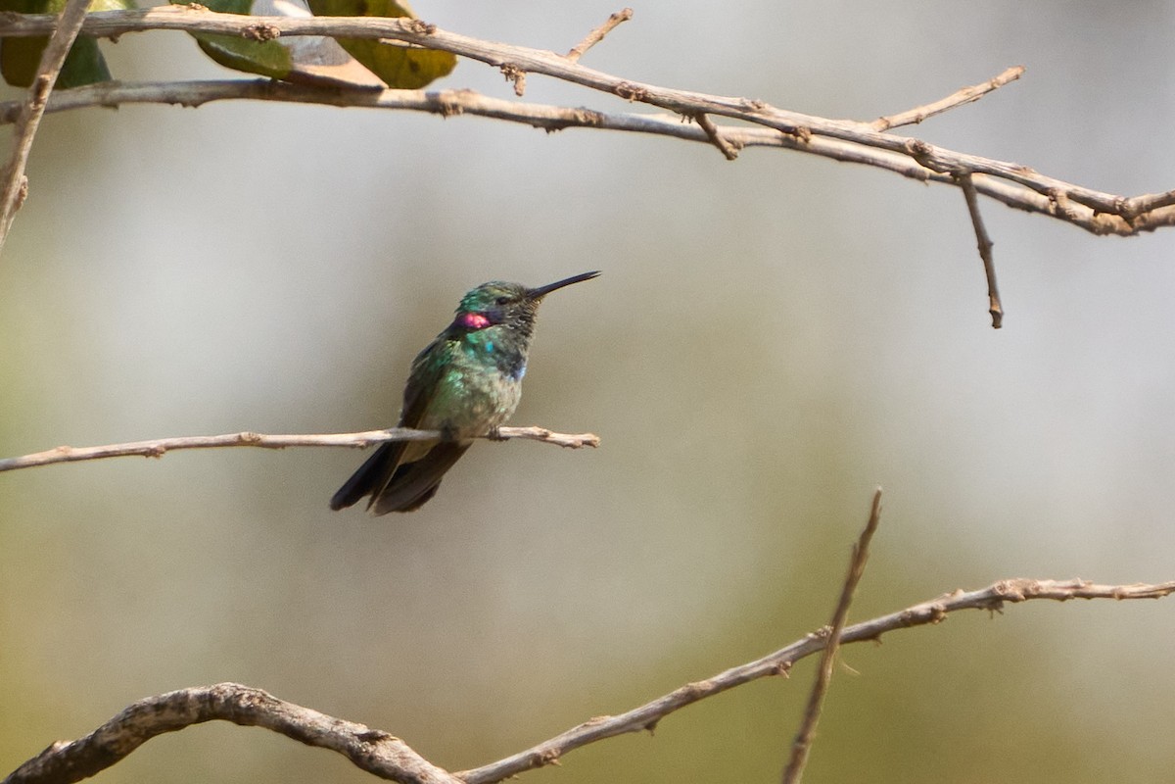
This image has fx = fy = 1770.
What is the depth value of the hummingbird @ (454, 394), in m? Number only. 0.515
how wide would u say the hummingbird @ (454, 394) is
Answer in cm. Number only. 3.1
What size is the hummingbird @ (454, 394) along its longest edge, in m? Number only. 0.097
